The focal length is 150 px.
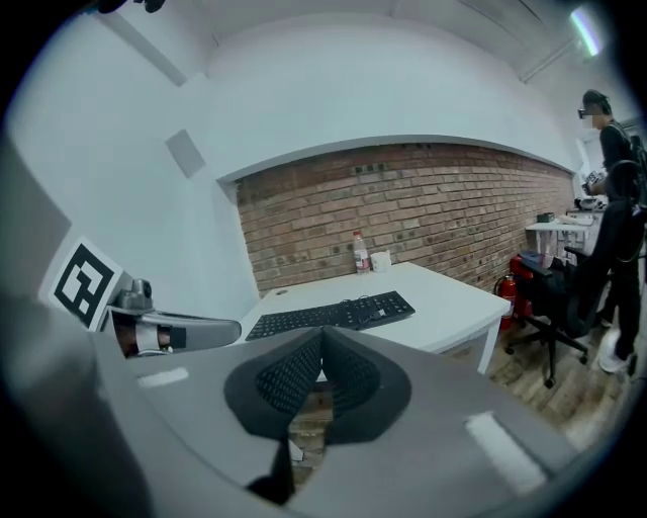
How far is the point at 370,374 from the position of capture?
0.061 m

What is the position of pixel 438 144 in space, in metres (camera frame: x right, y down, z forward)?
(0.736, -0.714, 0.715)

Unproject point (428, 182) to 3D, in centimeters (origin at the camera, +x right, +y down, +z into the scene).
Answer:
(62.0, -43.3, 75.6)

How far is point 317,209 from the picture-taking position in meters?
0.807

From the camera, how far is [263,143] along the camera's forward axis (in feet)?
2.022

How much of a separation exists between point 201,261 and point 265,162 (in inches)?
21.83

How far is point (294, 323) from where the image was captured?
399mm

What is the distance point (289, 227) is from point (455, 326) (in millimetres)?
801

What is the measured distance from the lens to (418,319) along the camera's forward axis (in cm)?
31.9

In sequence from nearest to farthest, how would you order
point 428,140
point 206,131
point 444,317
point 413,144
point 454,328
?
point 454,328
point 444,317
point 206,131
point 428,140
point 413,144

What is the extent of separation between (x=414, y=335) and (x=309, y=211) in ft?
2.371

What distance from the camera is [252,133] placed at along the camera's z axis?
602mm

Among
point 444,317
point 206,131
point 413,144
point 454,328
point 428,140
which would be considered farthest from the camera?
point 413,144

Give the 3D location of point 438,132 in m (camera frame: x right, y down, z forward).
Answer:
(0.629, -0.677, 0.583)

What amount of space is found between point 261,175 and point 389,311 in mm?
912

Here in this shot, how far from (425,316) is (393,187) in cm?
70.9

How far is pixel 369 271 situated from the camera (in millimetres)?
763

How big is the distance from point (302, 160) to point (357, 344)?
91.8 centimetres

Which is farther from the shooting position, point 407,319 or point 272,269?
point 272,269

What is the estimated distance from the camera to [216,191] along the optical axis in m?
0.670

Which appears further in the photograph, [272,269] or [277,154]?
[272,269]

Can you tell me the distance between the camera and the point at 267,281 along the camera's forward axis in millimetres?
866
